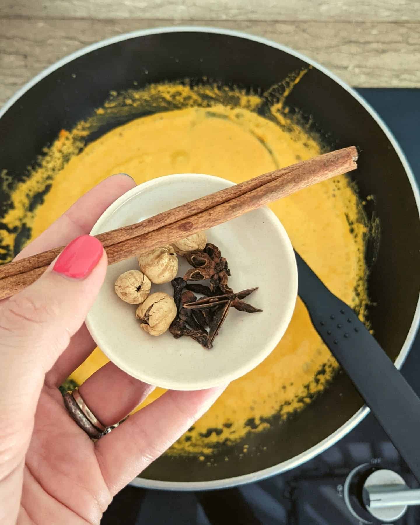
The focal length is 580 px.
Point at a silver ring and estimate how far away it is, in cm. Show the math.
Position in the image: (87, 411)
Edges: (72, 391), (103, 431)
Apparent size = √((103 - 72)² + (431 - 391)²) = 51 px
Real size ≈ 1.9 cm
Depth = focal length × real size / apparent size = 580 × 1.9 / 51 = 21.6 cm
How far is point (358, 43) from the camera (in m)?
0.27
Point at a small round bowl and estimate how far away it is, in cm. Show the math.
Position in the image: (246, 267)
Edges: (144, 381), (262, 208)
Apparent size = √((262 - 144)² + (381 - 208)²) = 209 px
Real size ≈ 7.1 cm
Depth = focal length × real size / apparent size = 580 × 7.1 / 209 = 19.7 cm
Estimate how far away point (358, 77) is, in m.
0.26
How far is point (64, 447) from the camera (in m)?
0.20
